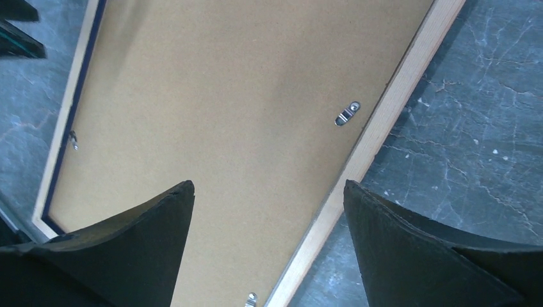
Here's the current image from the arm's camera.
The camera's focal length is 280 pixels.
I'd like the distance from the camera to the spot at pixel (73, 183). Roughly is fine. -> about 34 cm
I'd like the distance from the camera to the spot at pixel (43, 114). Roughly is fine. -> about 37 cm
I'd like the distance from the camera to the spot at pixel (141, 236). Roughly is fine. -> about 9 cm
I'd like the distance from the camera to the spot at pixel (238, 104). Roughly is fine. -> about 25 cm
